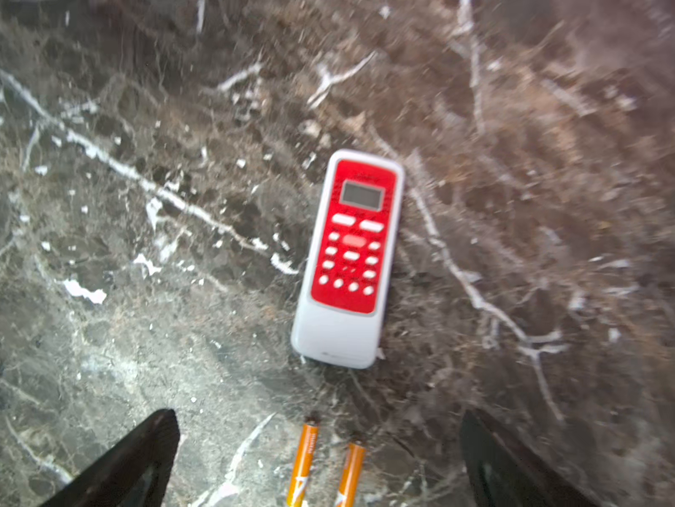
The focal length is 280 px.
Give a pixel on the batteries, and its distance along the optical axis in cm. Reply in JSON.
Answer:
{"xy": [303, 466], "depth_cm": 16.3}

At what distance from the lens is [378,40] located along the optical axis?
24.5 centimetres

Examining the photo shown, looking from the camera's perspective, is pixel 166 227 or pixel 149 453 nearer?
pixel 149 453

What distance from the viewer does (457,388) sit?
19.1cm

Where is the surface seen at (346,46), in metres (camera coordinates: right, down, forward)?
(0.007, -0.160, 0.241)

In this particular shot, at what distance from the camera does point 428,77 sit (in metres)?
0.24

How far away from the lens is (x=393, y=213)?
19.7cm

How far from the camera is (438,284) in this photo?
0.20 meters

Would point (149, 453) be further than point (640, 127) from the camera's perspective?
No

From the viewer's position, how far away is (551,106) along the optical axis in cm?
24.5

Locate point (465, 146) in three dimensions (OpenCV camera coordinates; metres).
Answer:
(0.099, -0.077, 0.231)

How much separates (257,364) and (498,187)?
0.698 feet

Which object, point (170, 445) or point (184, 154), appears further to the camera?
point (184, 154)

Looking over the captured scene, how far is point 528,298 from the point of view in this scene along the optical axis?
209 mm

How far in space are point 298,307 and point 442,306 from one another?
0.329 feet

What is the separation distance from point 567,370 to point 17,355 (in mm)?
364

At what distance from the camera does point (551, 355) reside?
20.1 cm

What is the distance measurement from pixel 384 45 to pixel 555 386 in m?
0.27
